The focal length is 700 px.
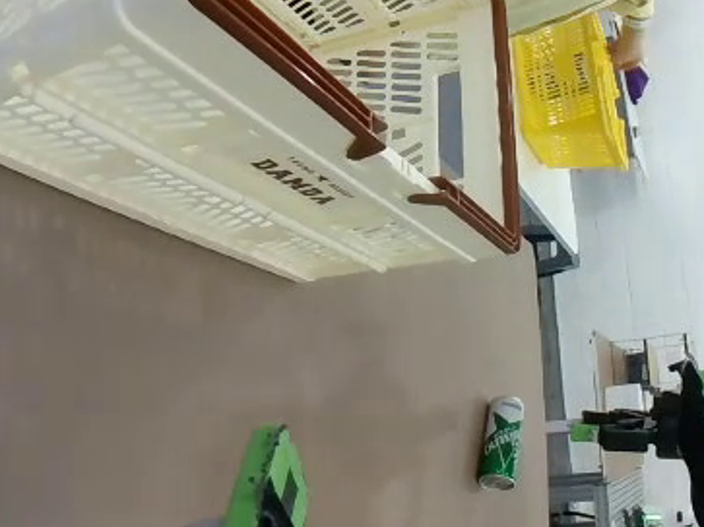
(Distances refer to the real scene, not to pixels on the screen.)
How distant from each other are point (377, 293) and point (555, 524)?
247.7cm

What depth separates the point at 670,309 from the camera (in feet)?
13.778

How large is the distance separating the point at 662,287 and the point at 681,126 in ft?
3.688

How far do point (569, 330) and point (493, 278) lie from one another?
3.723m

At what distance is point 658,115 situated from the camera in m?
4.450

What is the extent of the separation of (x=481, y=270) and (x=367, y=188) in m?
0.705

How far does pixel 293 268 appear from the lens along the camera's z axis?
58.2cm

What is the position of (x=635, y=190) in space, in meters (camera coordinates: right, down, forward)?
(1.908, -0.491, 4.473)

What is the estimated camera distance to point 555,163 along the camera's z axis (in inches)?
61.32

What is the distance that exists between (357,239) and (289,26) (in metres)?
0.266

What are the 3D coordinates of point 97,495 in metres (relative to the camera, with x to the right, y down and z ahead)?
(-0.161, 0.143, 0.404)

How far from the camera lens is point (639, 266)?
437.3 cm

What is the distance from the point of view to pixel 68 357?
0.403 metres

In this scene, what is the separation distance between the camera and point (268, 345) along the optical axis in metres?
0.584

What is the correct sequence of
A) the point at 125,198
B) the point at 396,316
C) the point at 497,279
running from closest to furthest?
the point at 125,198
the point at 396,316
the point at 497,279

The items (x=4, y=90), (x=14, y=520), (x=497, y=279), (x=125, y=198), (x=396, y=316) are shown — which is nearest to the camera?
(x=4, y=90)

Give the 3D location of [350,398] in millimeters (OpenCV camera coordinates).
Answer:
(-3, 132, 684)

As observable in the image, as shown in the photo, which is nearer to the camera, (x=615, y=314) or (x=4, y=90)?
(x=4, y=90)

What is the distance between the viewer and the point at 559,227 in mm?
1610

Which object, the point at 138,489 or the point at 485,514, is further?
the point at 485,514

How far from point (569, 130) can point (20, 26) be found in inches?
51.56

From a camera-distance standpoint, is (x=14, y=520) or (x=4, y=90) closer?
(x=4, y=90)

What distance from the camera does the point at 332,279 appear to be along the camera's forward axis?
26.91 inches
